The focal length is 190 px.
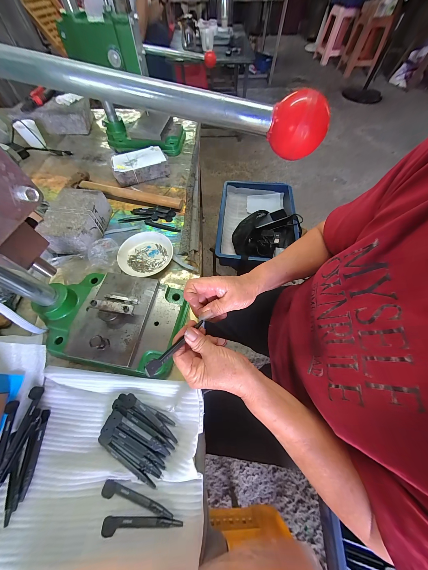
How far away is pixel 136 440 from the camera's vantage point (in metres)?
0.26

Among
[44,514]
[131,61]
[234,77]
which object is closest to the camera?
[44,514]

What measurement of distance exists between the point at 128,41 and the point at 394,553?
36.08 inches

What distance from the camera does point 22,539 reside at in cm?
22.5

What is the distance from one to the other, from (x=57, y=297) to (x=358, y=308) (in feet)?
1.45

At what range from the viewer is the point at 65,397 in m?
0.29

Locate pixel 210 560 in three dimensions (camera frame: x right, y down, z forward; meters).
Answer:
(-0.005, 0.332, 0.226)

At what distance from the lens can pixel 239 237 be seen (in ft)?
2.26

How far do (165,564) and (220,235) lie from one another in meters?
0.70

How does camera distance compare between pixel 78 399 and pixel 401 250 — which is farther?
pixel 78 399

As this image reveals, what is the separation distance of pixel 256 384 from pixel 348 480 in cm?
12.5

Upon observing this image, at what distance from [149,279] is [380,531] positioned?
15.74 inches

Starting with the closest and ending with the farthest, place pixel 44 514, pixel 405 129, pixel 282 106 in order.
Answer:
1. pixel 282 106
2. pixel 44 514
3. pixel 405 129

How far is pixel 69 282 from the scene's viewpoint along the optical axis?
39.1 cm

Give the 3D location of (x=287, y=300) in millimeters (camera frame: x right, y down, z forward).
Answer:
(144, 30, 369)

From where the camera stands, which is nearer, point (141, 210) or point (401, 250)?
point (401, 250)

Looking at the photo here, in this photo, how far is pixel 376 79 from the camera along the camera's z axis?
5.299 ft

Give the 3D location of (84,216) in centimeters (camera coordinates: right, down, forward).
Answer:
(-27.5, -14.6, 39.9)

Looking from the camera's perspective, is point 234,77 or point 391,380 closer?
point 391,380

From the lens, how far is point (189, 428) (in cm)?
26.3

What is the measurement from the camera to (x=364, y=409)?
181mm

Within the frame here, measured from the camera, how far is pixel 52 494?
245mm

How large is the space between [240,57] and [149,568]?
1868 mm
